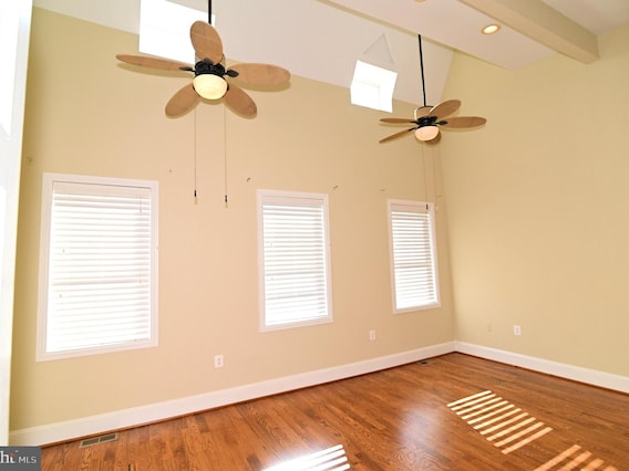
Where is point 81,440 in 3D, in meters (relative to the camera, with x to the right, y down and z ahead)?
(-2.02, 1.78, 2.88)

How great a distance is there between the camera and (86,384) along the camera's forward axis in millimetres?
2976

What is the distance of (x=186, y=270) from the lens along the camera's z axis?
3427 millimetres

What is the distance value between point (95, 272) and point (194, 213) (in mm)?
1043

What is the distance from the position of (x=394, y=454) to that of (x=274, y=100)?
3.86 m

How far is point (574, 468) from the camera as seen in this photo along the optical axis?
2266 mm

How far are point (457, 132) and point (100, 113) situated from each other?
15.5 ft

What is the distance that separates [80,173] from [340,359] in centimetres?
350

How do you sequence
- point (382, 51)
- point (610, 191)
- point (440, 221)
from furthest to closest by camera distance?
point (440, 221)
point (382, 51)
point (610, 191)

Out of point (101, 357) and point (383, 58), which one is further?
point (383, 58)

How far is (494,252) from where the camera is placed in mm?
4656

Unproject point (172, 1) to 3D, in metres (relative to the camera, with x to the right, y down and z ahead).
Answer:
(-1.47, -2.43, 3.43)

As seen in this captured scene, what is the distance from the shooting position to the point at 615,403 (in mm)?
3195

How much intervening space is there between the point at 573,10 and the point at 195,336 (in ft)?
16.8

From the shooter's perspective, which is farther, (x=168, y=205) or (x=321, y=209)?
(x=321, y=209)

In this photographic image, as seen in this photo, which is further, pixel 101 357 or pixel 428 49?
pixel 428 49

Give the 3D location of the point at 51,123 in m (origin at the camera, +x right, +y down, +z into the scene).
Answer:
(-2.40, -1.03, 3.03)

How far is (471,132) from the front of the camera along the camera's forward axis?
4.91 m

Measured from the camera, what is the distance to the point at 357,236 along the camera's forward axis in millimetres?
4492

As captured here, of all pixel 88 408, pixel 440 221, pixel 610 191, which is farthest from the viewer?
pixel 440 221

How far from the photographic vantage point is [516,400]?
3339mm

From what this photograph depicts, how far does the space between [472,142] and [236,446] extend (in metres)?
4.87

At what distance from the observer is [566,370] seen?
386 centimetres
